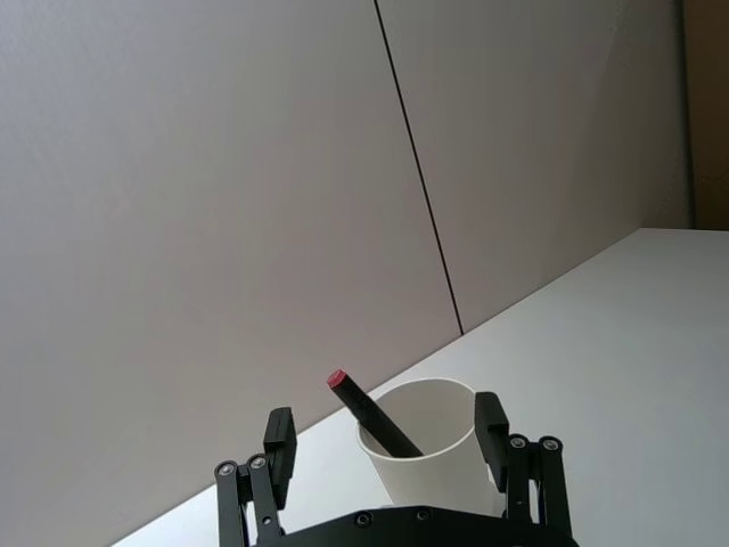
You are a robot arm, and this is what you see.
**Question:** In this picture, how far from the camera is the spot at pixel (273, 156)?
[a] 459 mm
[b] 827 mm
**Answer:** a

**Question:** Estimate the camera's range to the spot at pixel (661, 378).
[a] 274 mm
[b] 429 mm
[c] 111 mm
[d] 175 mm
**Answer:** b

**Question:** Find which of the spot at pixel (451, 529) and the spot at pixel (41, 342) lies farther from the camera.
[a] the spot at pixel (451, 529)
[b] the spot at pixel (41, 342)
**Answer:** b

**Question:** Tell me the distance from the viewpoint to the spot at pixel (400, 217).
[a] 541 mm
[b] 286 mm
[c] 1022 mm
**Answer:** a

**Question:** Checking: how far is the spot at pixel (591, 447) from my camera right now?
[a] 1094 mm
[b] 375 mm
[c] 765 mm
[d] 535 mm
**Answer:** b

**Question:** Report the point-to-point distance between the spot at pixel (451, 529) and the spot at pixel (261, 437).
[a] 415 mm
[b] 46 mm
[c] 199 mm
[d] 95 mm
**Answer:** a

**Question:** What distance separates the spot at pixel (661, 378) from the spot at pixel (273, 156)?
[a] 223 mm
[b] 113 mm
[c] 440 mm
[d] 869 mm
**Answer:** c

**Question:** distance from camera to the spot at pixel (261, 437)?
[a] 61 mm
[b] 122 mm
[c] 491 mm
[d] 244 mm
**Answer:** c

